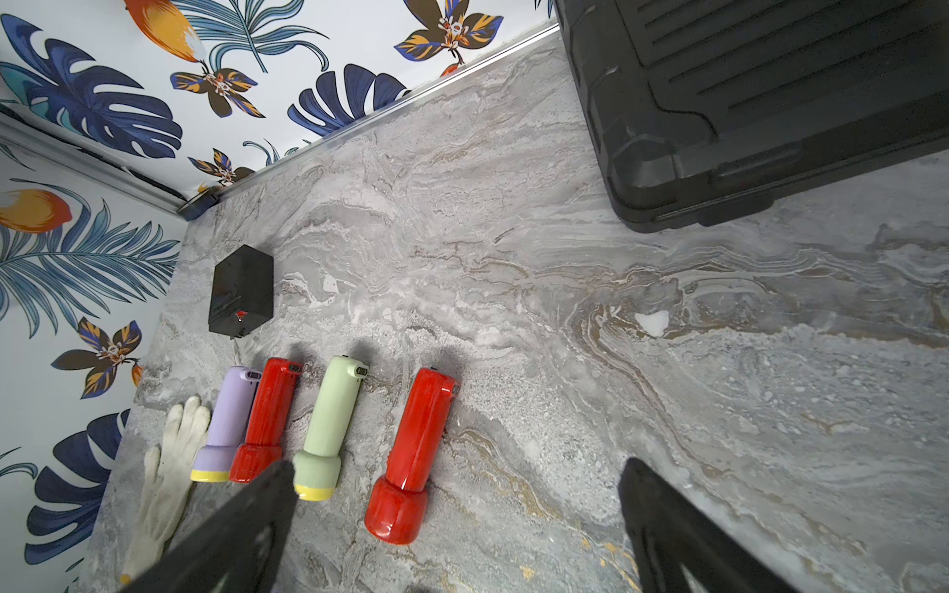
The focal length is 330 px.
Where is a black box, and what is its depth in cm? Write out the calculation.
Location: (241, 289)
Opposite edges: (212, 287), (273, 295)
Span in pixels = sqrt((273 - 212)**2 + (295 - 287)**2) = 62 px
Real span ~ 8.2 cm
Distance = focal length * real span / span in pixels = 330 * 8.2 / 62 = 43.6 cm
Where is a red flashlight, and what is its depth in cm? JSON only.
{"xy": [400, 497], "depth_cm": 25.6}
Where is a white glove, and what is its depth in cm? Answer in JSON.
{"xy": [166, 488], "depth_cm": 44.9}
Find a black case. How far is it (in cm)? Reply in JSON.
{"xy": [743, 102], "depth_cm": 18.4}
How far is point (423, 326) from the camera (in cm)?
33.8
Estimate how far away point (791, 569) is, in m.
0.177
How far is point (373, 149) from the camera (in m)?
0.471
